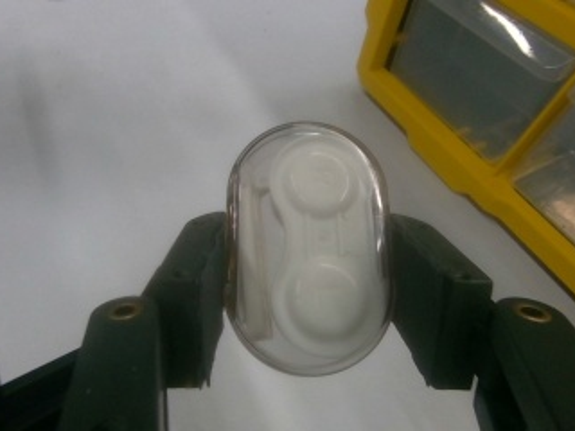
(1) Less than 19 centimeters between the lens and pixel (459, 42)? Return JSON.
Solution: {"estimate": false}
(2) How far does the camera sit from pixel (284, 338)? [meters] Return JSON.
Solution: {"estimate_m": 0.082}
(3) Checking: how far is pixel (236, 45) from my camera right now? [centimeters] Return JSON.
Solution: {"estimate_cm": 34.2}
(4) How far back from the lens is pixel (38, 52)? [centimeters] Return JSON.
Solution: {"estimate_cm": 30.5}
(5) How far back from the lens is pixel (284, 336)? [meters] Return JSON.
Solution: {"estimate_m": 0.082}
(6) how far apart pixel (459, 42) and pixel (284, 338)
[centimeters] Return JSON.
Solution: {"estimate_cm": 23.9}
